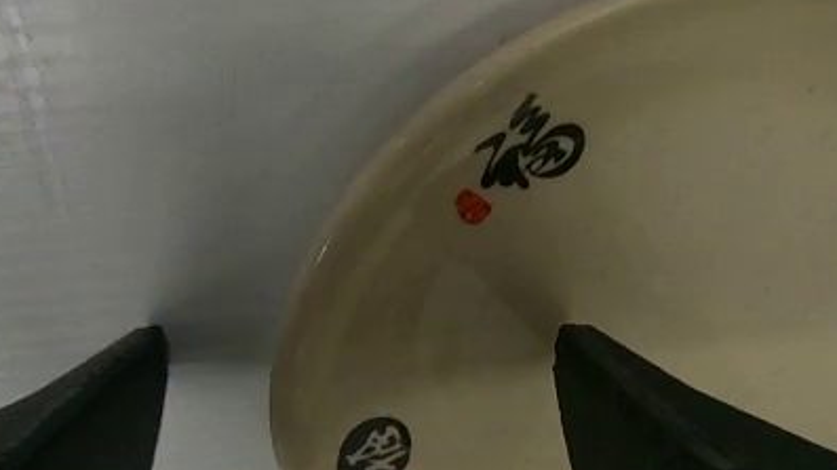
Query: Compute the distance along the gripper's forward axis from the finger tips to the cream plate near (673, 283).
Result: around 9 mm
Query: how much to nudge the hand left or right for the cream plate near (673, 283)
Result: right: 57 mm
